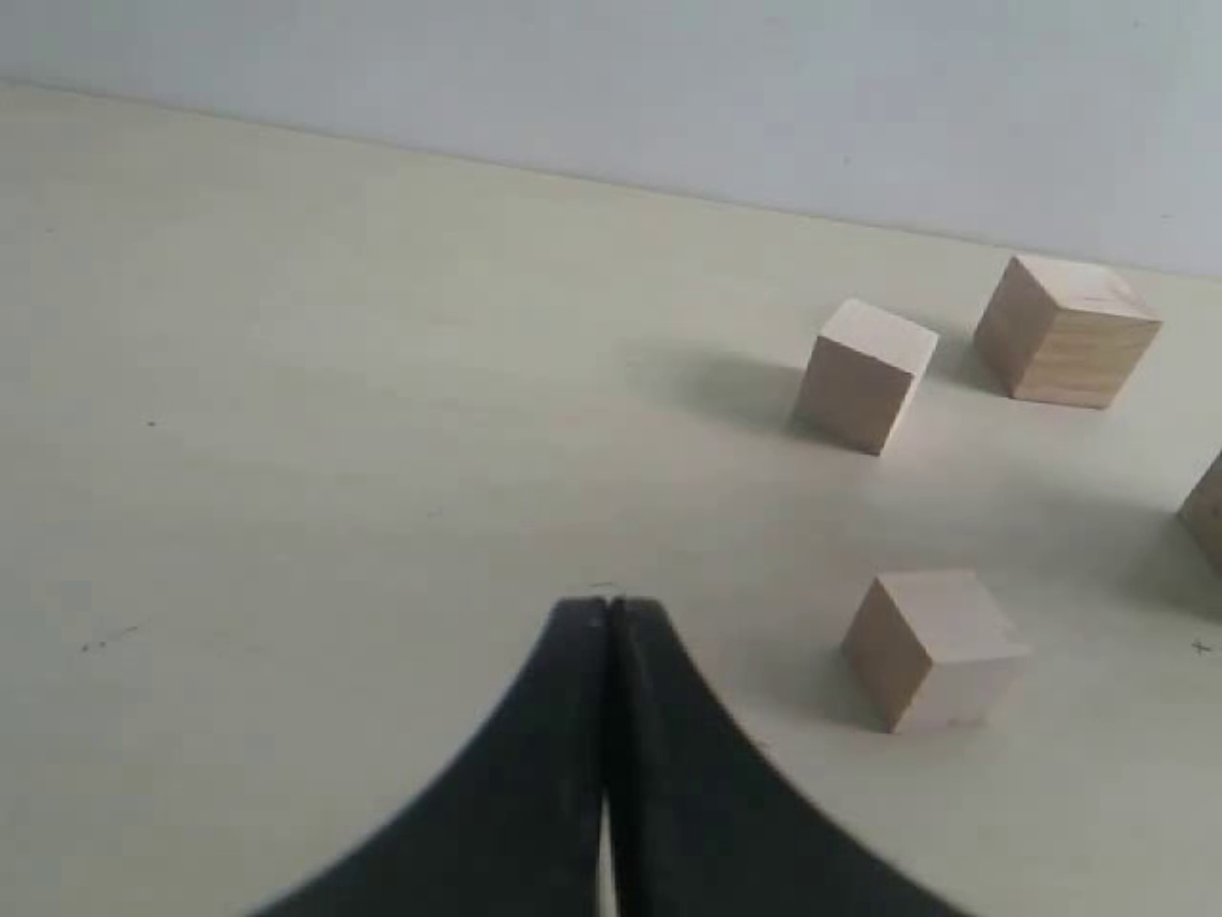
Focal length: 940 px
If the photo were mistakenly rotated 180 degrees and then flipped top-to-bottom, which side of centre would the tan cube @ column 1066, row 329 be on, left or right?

Left.

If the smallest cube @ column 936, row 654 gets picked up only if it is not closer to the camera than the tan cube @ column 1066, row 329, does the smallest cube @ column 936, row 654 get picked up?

No.

